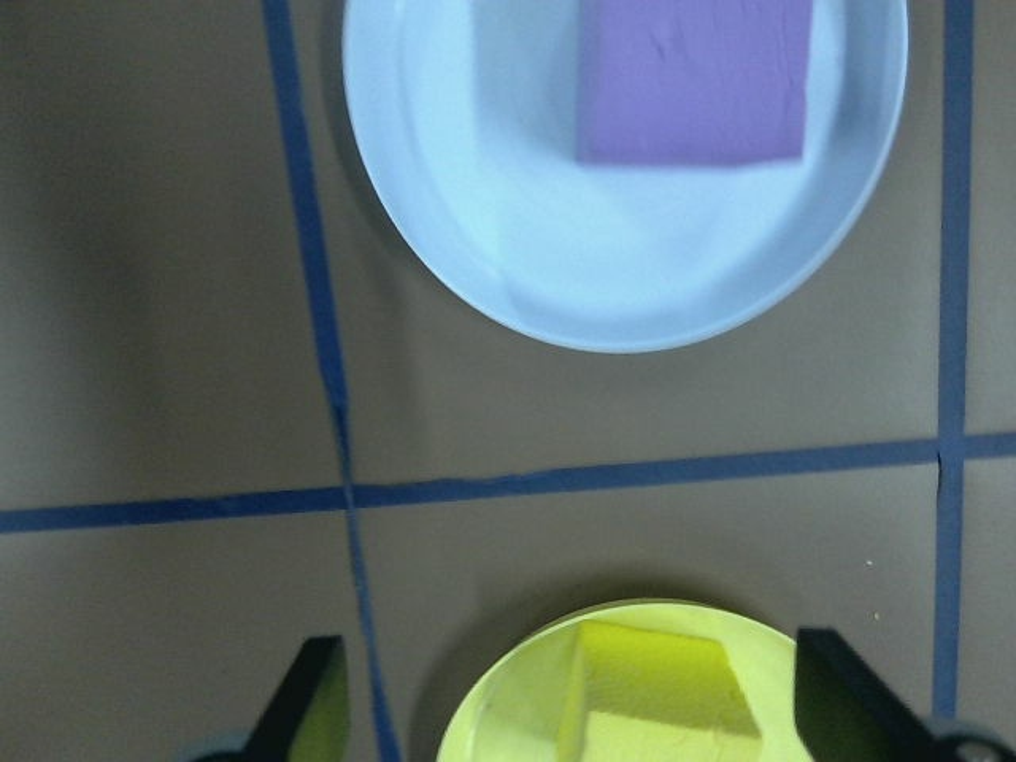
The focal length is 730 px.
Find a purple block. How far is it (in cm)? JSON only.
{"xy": [691, 78], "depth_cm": 25.2}
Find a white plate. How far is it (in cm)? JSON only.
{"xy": [475, 192], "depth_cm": 28.3}
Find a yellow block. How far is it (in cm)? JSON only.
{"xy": [653, 699], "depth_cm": 28.3}
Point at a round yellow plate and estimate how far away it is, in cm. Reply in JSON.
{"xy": [491, 699], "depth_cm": 32.8}
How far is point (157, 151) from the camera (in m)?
0.28
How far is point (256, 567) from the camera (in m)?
0.32
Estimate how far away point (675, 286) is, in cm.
29.0
